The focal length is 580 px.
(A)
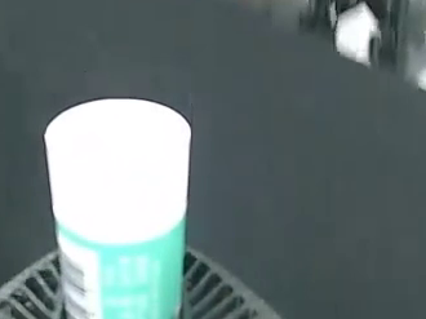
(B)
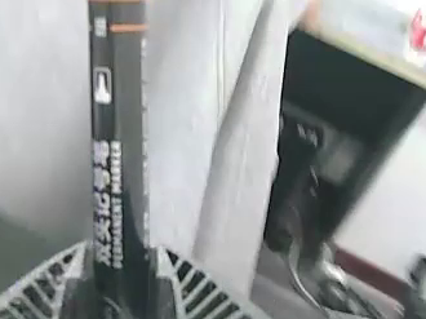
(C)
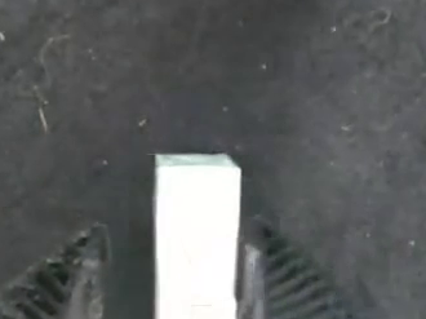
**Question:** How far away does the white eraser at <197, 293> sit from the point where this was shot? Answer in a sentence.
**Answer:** The scene depth at the white eraser at <197, 293> is 12.1 cm.

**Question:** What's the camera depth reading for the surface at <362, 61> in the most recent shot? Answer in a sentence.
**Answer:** Looking through the camera, the surface at <362, 61> in the most recent shot is about 13.2 cm away.

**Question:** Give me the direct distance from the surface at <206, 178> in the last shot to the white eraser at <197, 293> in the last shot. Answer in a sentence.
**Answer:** Between the surface at <206, 178> in the last shot and the white eraser at <197, 293> in the last shot, the distance is 2.5 cm.

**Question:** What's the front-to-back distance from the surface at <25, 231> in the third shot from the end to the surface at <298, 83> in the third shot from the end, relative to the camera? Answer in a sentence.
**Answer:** Taking the surface at <25, 231> in the third shot from the end as the reference, the surface at <298, 83> in the third shot from the end is farther away by 9.6 cm.

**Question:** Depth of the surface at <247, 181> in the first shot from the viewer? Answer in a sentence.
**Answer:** Measured from the camera, the surface at <247, 181> in the first shot is 33.8 cm away.

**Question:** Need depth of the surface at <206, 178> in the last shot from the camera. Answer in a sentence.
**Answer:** Looking through the camera, the surface at <206, 178> in the last shot is about 11.7 cm away.

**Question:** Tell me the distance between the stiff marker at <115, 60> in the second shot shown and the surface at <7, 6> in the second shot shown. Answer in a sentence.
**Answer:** The real-world distance between the stiff marker at <115, 60> in the second shot shown and the surface at <7, 6> in the second shot shown is approximately 46.4 cm.

